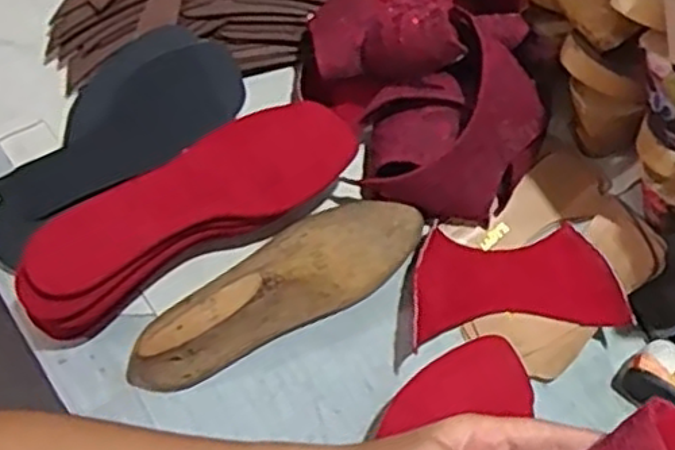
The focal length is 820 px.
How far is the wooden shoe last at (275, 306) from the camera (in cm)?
61.1
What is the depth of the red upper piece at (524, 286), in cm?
64.4
